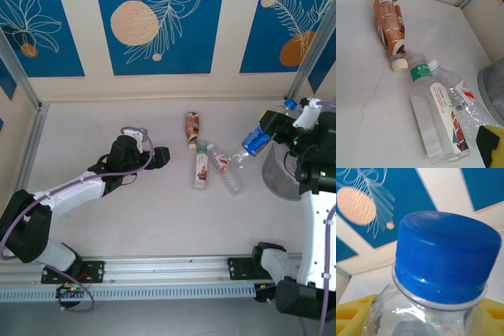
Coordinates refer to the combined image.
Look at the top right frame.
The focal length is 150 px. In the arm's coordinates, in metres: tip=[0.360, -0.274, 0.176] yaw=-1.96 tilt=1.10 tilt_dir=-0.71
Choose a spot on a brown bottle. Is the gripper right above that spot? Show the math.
Brown bottle: pixel (389, 22)
Where the gripper would land: (341, 154)
Gap right in the image ~ 0.040 m
Gap up in the image ~ 0.235 m
Image right, in the arm's axes = (cos(yaw), sin(yaw)) = (cos(-1.96), sin(-1.96)) = (-0.379, -0.925)
Image up, in the arm's axes = (-sin(yaw), cos(yaw)) = (0.925, -0.379)
Move = gap right * image right + gap up * image up = 0.040 * (-0.379, -0.925) + 0.235 * (0.925, -0.379) = (0.202, -0.126) m
Goal = tip + move = (0.360, -0.274) + (0.202, -0.126) = (0.562, -0.400) m
Length of the move = sqrt(0.202**2 + (-0.126)**2) = 0.238 m
Lined up (within 0.02 m)? 0.238 >= 0.02, so no
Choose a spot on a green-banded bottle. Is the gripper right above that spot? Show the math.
Green-banded bottle: pixel (436, 119)
Where the gripper would land: (341, 154)
Gap right in the image ~ 0.129 m
Gap up in the image ~ 0.051 m
Image right, in the arm's axes = (cos(yaw), sin(yaw)) = (cos(-1.96), sin(-1.96)) = (-0.379, -0.925)
Image up, in the arm's axes = (-sin(yaw), cos(yaw)) = (0.925, -0.379)
Move = gap right * image right + gap up * image up = 0.129 * (-0.379, -0.925) + 0.051 * (0.925, -0.379) = (-0.002, -0.139) m
Goal = tip + move = (0.360, -0.274) + (-0.002, -0.139) = (0.358, -0.413) m
Length of the move = sqrt((-0.002)**2 + (-0.139)**2) = 0.139 m
Lined up (within 0.02 m)? 0.139 >= 0.02, so no
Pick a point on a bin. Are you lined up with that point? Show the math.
Bin: pixel (502, 92)
Where the gripper would land: (341, 154)
Gap right in the image ~ 0.376 m
Gap up in the image ~ 0.155 m
Image right, in the arm's axes = (cos(yaw), sin(yaw)) = (cos(-1.96), sin(-1.96)) = (-0.379, -0.925)
Image up, in the arm's axes = (-sin(yaw), cos(yaw)) = (0.925, -0.379)
Move = gap right * image right + gap up * image up = 0.376 * (-0.379, -0.925) + 0.155 * (0.925, -0.379) = (0.001, -0.407) m
Goal = tip + move = (0.360, -0.274) + (0.001, -0.407) = (0.361, -0.681) m
Length of the move = sqrt(0.001**2 + (-0.407)**2) = 0.407 m
Lined up (within 0.02 m)? 0.407 >= 0.02, so no
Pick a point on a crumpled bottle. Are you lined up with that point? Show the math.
Crumpled bottle: pixel (462, 96)
Where the gripper would land: (341, 154)
Gap right in the image ~ 0.202 m
Gap up in the image ~ 0.106 m
Image right, in the arm's axes = (cos(yaw), sin(yaw)) = (cos(-1.96), sin(-1.96)) = (-0.379, -0.925)
Image up, in the arm's axes = (-sin(yaw), cos(yaw)) = (0.925, -0.379)
Move = gap right * image right + gap up * image up = 0.202 * (-0.379, -0.925) + 0.106 * (0.925, -0.379) = (0.021, -0.227) m
Goal = tip + move = (0.360, -0.274) + (0.021, -0.227) = (0.381, -0.501) m
Length of the move = sqrt(0.021**2 + (-0.227)**2) = 0.228 m
Lined up (within 0.02 m)? 0.228 >= 0.02, so no
